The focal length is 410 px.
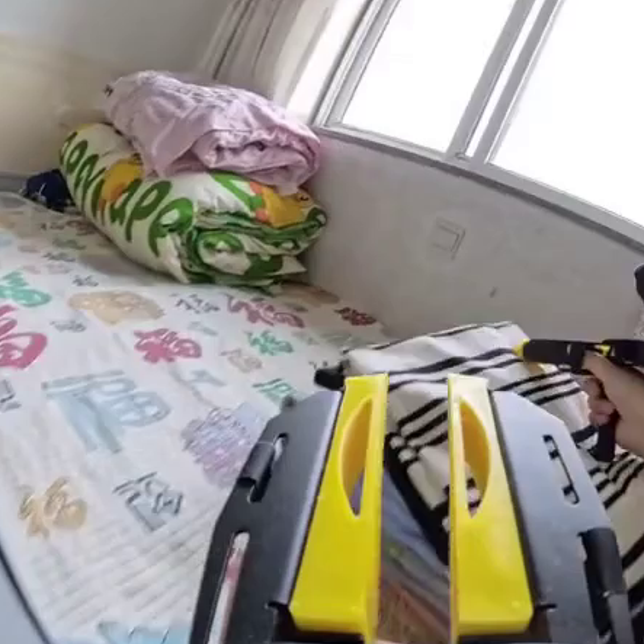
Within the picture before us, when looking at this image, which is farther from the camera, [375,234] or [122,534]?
[375,234]

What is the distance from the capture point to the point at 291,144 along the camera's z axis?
1.380 meters

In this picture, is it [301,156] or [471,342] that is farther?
[301,156]

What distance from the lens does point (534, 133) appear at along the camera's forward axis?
1.333m

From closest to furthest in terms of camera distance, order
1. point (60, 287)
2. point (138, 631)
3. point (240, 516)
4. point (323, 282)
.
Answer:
point (240, 516) < point (138, 631) < point (60, 287) < point (323, 282)

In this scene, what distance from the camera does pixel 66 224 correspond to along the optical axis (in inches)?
55.03

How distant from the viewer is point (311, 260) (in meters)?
1.633

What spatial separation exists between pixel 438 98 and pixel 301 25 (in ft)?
2.211

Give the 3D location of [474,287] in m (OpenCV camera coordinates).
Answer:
(0.482, -0.119, 1.244)

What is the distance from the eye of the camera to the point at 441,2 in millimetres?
1552

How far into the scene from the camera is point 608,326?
3.252ft

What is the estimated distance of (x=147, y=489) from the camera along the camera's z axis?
421 millimetres

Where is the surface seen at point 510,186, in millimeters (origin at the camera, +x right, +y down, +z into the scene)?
(590, -455, 1198)

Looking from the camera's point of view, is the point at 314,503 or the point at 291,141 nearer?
the point at 314,503

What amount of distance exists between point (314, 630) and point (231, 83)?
217.0 centimetres

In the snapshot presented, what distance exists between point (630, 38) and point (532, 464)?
1.851 metres

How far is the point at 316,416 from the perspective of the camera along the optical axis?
10.2cm

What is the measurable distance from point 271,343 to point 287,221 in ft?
1.966

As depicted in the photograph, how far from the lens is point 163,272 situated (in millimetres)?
1197

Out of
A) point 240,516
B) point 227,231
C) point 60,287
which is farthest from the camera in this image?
point 227,231

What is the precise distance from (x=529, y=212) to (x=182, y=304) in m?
1.042

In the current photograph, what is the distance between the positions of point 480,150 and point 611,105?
1.767 ft

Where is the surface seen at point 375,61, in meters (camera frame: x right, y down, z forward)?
(0.199, -1.266, 1.779)
